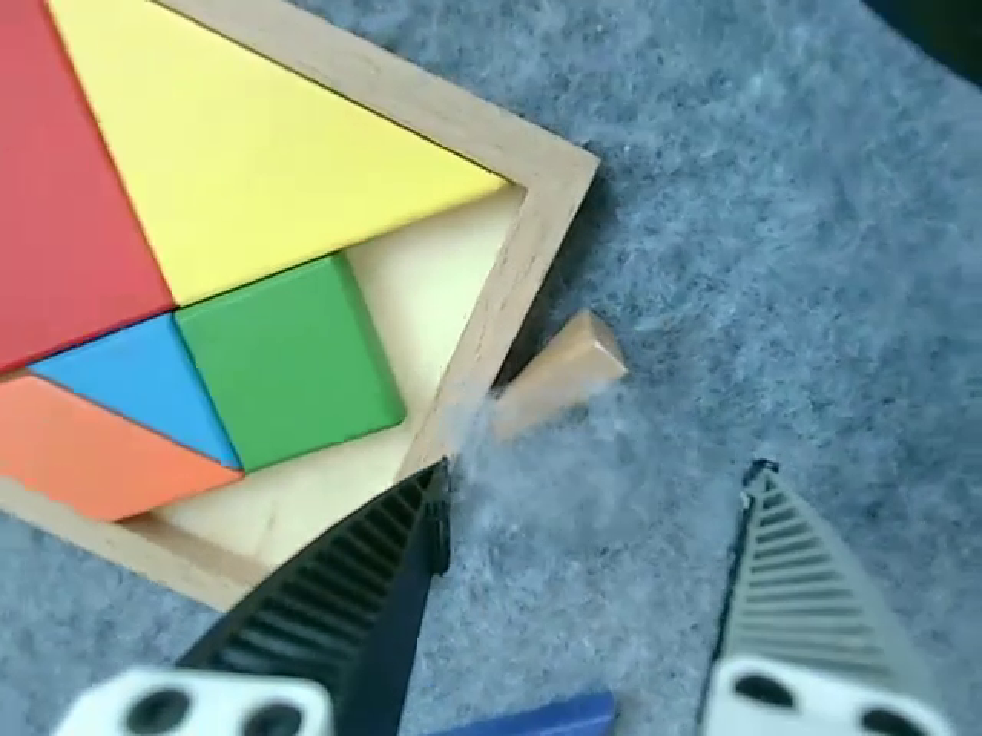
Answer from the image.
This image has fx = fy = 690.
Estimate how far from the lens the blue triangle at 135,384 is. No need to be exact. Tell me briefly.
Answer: Along the camera's viewing axis, the blue triangle at 135,384 is 139 millimetres out.
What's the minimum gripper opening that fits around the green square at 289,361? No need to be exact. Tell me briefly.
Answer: From the image, the width of the green square at 289,361 is estimated at 36 millimetres.
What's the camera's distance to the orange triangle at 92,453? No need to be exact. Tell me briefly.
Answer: The range from the camera to the orange triangle at 92,453 is 145 millimetres.
